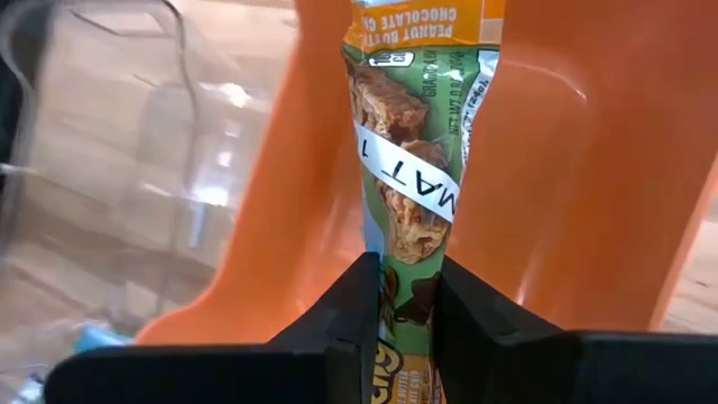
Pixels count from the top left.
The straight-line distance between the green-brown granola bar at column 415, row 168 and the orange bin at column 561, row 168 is 0.178 m.
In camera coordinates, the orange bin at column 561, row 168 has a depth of 0.219 m.
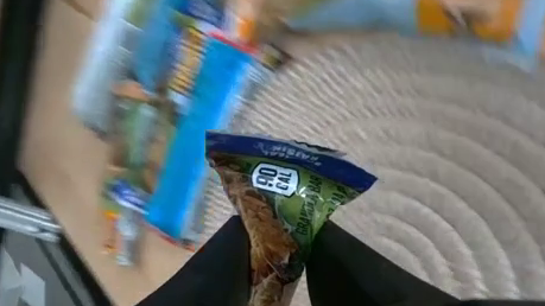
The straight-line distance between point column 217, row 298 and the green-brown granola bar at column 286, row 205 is 0.032 m.
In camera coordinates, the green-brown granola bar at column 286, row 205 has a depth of 0.088 m.
